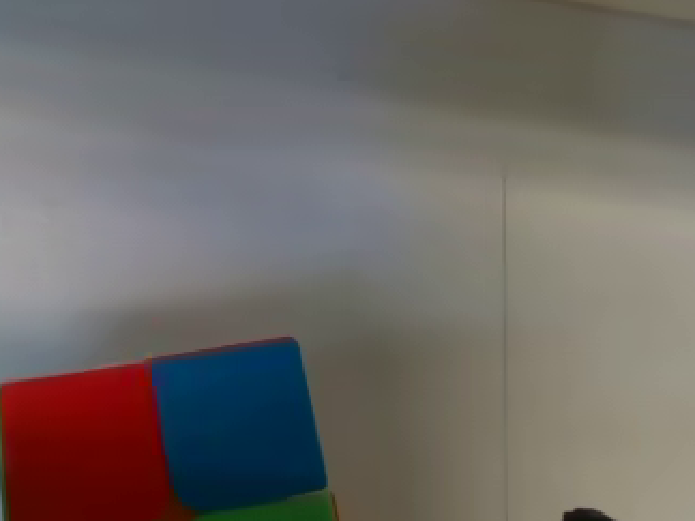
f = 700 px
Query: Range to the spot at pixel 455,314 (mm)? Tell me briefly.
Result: Looks like 223 millimeters.
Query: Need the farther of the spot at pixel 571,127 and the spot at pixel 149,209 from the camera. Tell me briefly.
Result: The spot at pixel 571,127, by depth.
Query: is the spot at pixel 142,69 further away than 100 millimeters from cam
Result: Yes.
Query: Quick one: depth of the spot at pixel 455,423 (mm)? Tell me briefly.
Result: The depth is 213 millimeters.
